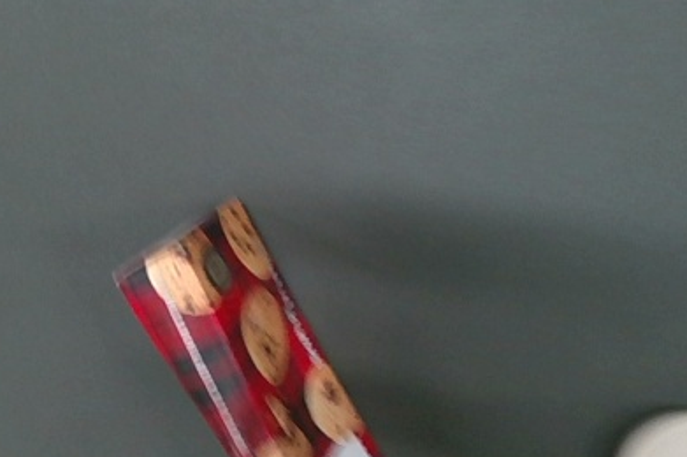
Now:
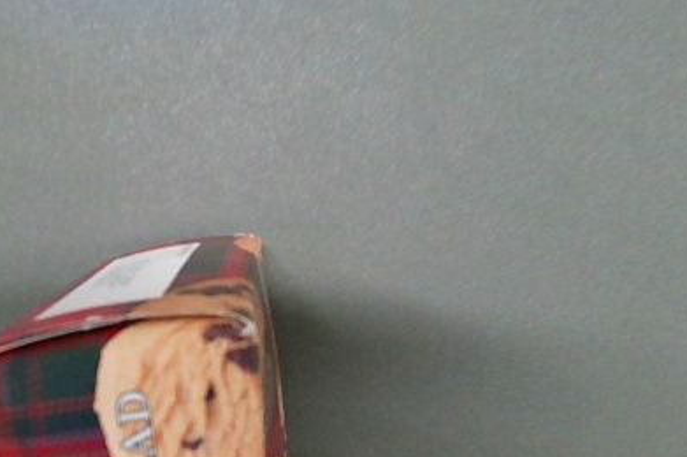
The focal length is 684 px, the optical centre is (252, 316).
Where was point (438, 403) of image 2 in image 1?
[356, 237]
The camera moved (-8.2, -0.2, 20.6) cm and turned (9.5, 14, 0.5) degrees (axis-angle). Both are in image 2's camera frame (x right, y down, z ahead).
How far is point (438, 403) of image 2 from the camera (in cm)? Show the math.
Same point in image 1: (356, 237)
Lens distortion: small
With the camera's turn undone = (356, 237) rotated by (-9.5, -14, -0.5) degrees = (187, 351)
Shift in x = 187 - 438 = -251 px
Pixels from centre = 187 - 252 = -65 px
Depth = (focal length · move right - pixels from centre · move ahead) / shift = (684 · (-8.2) - (-65) · 20.6) / (-251) = (-5608.8 - (-1339)) / (-251) = -4269.8 / (-251) = 17.0 cm
